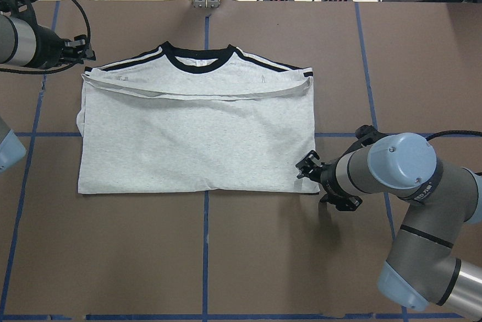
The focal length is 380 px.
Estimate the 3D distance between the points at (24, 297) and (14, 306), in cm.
2.4
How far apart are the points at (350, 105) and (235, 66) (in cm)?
29.7
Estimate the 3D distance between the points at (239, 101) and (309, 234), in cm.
34.7
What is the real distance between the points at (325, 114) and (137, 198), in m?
0.49
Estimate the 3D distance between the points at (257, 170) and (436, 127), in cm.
44.6
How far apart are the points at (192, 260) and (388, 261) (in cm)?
37.6
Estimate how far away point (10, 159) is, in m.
0.61
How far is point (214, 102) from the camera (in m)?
0.92
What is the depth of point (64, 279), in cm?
78.1
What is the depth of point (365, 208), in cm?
84.0
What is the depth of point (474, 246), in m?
0.82
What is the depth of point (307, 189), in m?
0.85
